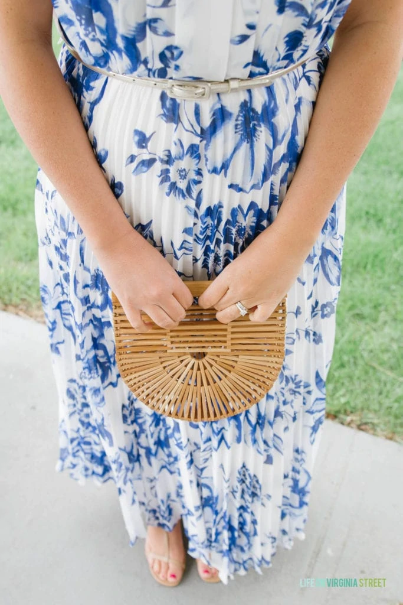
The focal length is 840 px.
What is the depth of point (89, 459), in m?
1.613
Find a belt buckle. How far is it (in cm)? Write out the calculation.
Pixel: (187, 87)
Endpoints: (167, 90), (210, 90)
Apparent span = 210 - 167 = 43 px
Real span ≈ 5.7 cm
Depth = focal length * real span / apparent span = 840 * 5.7 / 43 = 111.3 cm
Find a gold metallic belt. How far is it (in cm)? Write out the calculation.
Pixel: (187, 84)
Endpoints: (71, 54), (312, 57)
Apparent span = sqrt((312 - 71)^2 + (57 - 54)^2) = 241 px
Real span ≈ 31.0 cm
Depth = focal length * real span / apparent span = 840 * 31.0 / 241 = 108.0 cm
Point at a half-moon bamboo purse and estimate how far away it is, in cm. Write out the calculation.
Pixel: (200, 360)
Endpoints: (117, 362), (283, 358)
Apparent span = sqrt((283 - 117)^2 + (362 - 358)^2) = 166 px
Real span ≈ 24.2 cm
Depth = focal length * real span / apparent span = 840 * 24.2 / 166 = 122.5 cm
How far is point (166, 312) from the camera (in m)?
1.165
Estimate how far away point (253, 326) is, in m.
1.215
